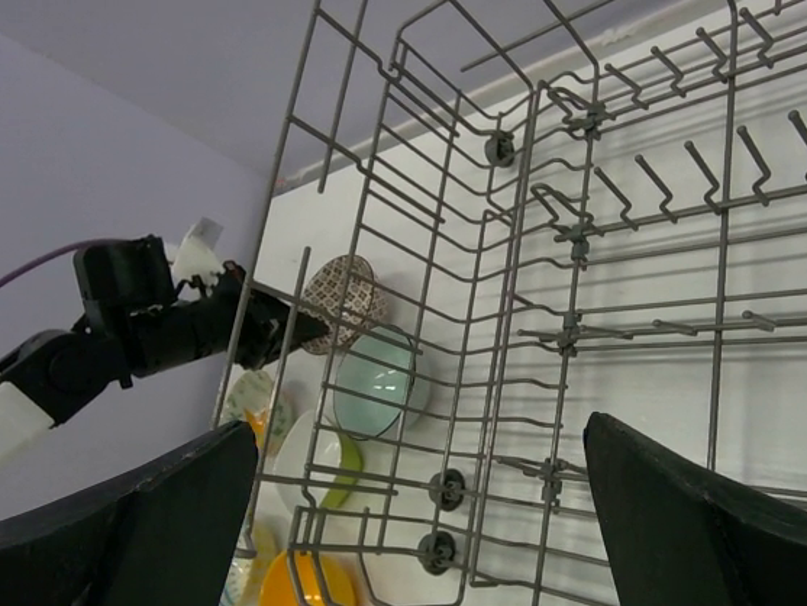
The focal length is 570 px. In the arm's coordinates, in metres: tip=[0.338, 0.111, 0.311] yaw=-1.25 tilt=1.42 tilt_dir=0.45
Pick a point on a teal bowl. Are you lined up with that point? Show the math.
Teal bowl: at (384, 380)
Where the gripper would land if it went straight down: (750, 551)
Offset right in the image ≈ -0.290 m
Offset up in the image ≈ 0.195 m
Image right, in the arm's axes = (cos(yaw), sin(yaw)) = (cos(-1.25), sin(-1.25)) = (0.315, -0.949)
Image up, in the arm's axes = (-sin(yaw), cos(yaw)) = (0.949, 0.315)
Move = offset right × image right + offset up × image up = -0.290 × (0.315, -0.949) + 0.195 × (0.949, 0.315) = (0.094, 0.337) m
Goal = tip + move = (0.338, 0.111) + (0.094, 0.337) = (0.432, 0.448) m
Length of the move = √(0.094² + 0.337²) = 0.350 m
Lined up (within 0.02 m)? 0.350 ≥ 0.02, so no
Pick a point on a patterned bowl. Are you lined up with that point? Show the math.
Patterned bowl: at (365, 297)
Where the gripper would land if it went straight down: (750, 551)
Offset right in the image ≈ -0.286 m
Offset up in the image ≈ 0.276 m
Image right, in the arm's axes = (cos(yaw), sin(yaw)) = (cos(-1.25), sin(-1.25)) = (0.315, -0.949)
Image up, in the arm's axes = (-sin(yaw), cos(yaw)) = (0.949, 0.315)
Move = offset right × image right + offset up × image up = -0.286 × (0.315, -0.949) + 0.276 × (0.949, 0.315) = (0.172, 0.358) m
Goal = tip + move = (0.338, 0.111) + (0.172, 0.358) = (0.510, 0.469) m
Length of the move = √(0.172² + 0.358²) = 0.397 m
Lined up (within 0.02 m)? 0.397 ≥ 0.02, so no
